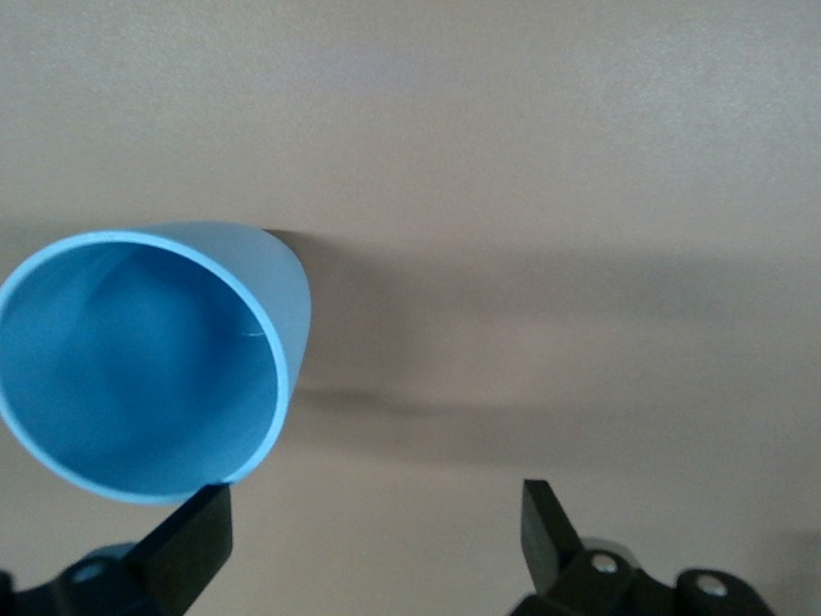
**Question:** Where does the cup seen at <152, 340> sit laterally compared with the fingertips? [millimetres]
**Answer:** 90 mm left

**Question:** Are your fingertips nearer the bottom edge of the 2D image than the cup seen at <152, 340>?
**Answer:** yes

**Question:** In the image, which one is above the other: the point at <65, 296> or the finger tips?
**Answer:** the point at <65, 296>

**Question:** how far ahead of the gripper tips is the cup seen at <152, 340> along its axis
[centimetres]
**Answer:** ~3.4 cm

